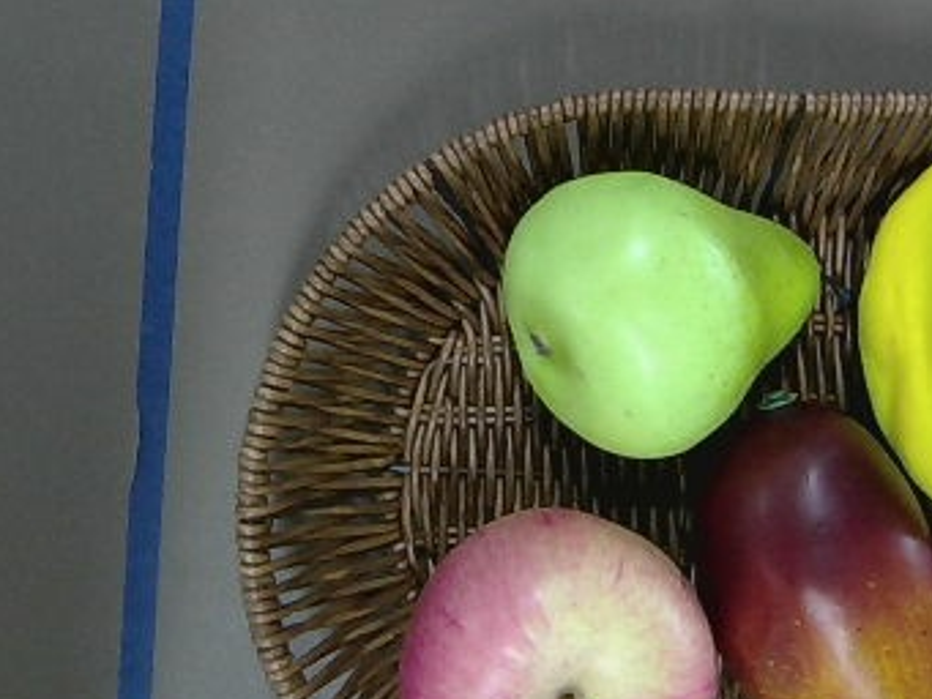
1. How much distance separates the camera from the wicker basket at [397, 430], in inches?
14.8 in
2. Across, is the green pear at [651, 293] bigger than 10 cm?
no
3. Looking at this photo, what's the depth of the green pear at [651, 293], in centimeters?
31.5 cm
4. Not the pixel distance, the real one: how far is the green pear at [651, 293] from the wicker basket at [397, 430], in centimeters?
10.2 cm
